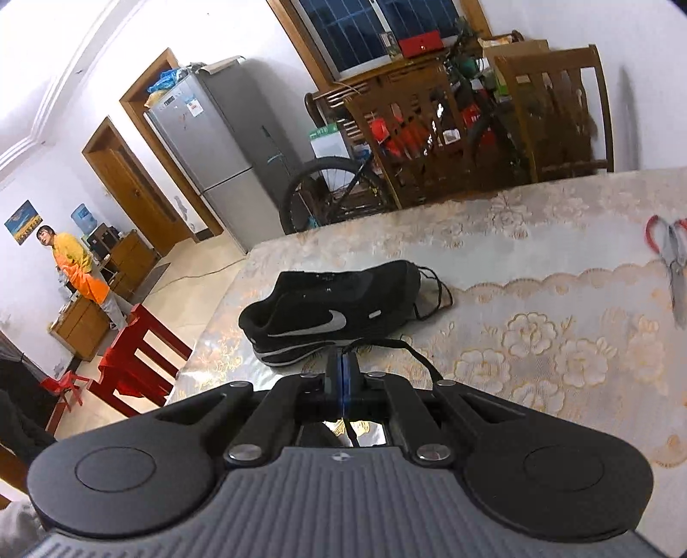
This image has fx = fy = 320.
Q1. The spot at pixel (358, 282) is how far from the camera? A rough figure will do.
A1. Close to 0.5 m.

Q2. The spot at pixel (179, 240) is how far from the camera? A rough figure will do.
A2. Close to 3.8 m.

Q3. The spot at pixel (457, 166) is how far from the camera? A rough figure will do.
A3. Close to 1.4 m.

Q4. The spot at pixel (218, 71) is how far from the camera? A rough figure will do.
A4. Close to 1.7 m.

Q5. The spot at pixel (211, 96) is how far from the camera? A rough figure will do.
A5. Close to 1.6 m.

